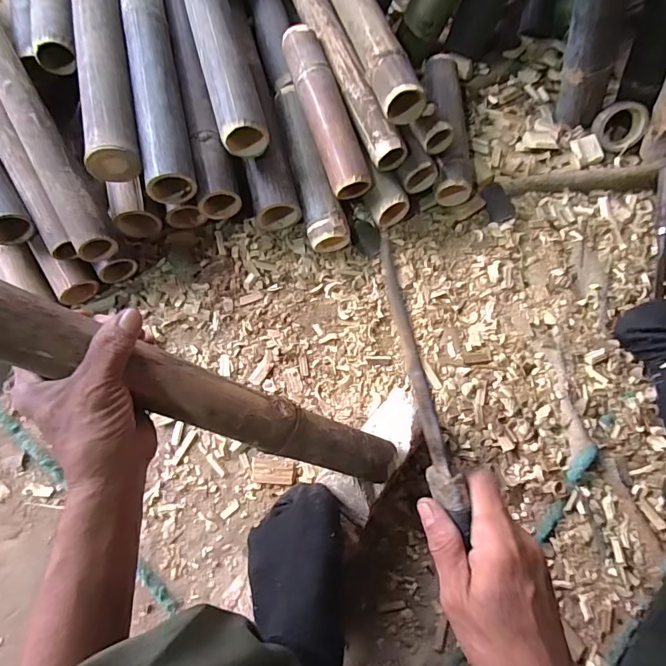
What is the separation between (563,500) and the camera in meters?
0.568

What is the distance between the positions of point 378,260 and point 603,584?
20.42 inches

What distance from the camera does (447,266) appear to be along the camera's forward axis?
66.8cm

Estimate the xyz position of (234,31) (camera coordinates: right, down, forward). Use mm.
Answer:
(-138, -421, 608)

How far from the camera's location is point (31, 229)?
0.594m

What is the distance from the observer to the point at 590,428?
593 millimetres

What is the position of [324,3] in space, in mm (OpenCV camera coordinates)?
(-13, -510, 672)

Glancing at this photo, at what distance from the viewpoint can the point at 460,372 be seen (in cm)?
61.1

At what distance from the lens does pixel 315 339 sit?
2.073 feet

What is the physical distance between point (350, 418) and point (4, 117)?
64.6 cm

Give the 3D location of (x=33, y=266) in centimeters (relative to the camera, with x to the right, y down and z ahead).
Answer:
(-42.6, -9.5, 62.0)

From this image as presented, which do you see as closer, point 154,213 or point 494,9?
point 154,213

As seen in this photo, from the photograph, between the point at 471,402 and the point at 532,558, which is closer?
the point at 532,558

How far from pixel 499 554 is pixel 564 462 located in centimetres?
35.0

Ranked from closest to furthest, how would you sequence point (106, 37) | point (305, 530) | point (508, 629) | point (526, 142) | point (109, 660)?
point (109, 660), point (508, 629), point (305, 530), point (106, 37), point (526, 142)

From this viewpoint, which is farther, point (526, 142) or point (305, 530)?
point (526, 142)

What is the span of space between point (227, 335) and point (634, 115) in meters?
0.739

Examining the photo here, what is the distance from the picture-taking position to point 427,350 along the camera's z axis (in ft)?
2.058

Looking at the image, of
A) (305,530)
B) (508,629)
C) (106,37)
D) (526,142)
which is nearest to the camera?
(508,629)

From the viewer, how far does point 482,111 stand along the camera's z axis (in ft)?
2.435

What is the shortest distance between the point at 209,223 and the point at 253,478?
1.264 ft

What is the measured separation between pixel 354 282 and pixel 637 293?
1.390 ft

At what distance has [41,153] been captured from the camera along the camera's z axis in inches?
22.69
